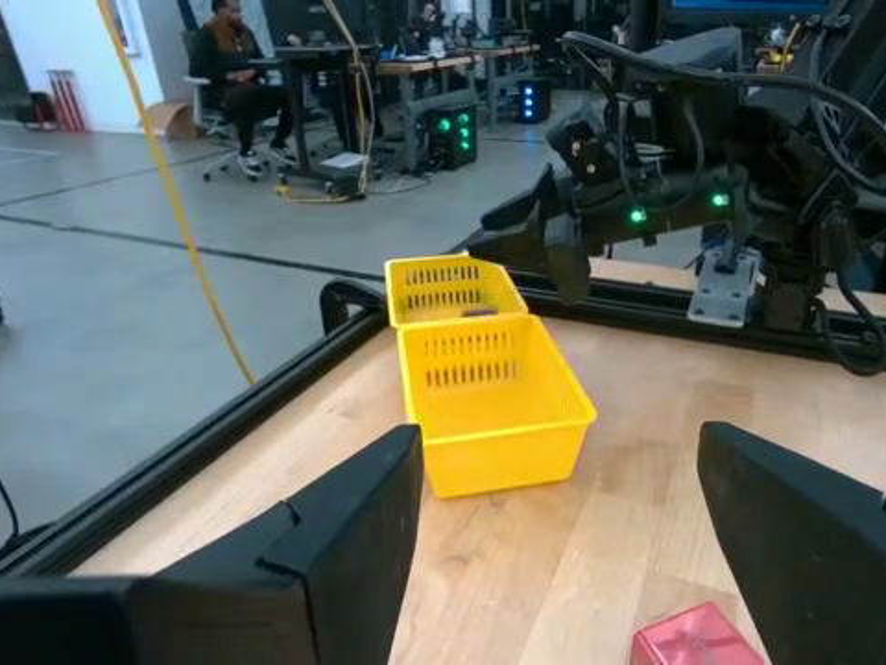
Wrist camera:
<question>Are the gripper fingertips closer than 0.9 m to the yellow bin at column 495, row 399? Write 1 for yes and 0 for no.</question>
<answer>1</answer>
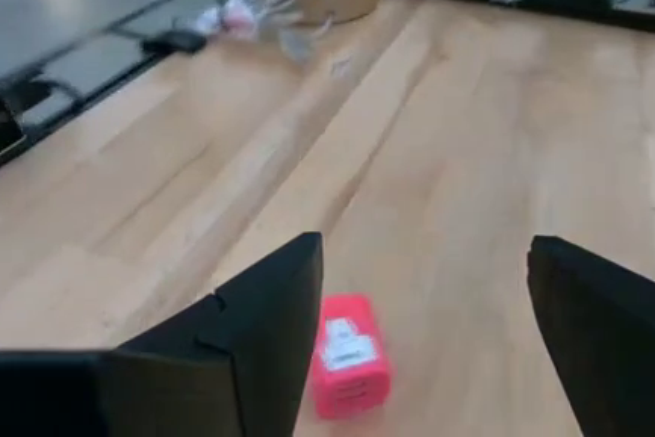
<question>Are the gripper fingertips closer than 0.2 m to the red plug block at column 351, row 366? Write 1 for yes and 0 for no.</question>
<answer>1</answer>
